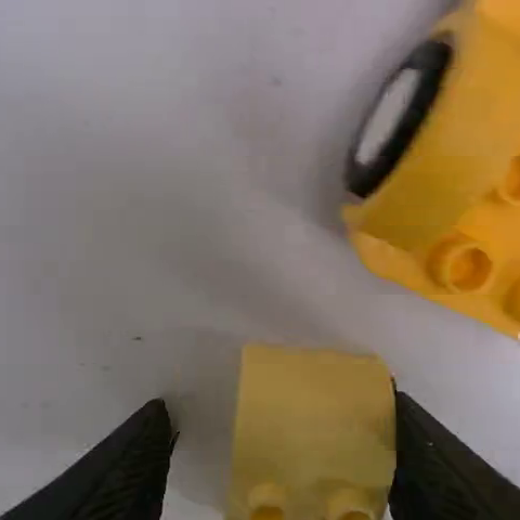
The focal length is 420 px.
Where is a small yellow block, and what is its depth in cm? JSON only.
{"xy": [312, 424], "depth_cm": 7.8}
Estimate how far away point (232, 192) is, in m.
0.085
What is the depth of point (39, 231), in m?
0.085
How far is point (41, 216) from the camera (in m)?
0.084
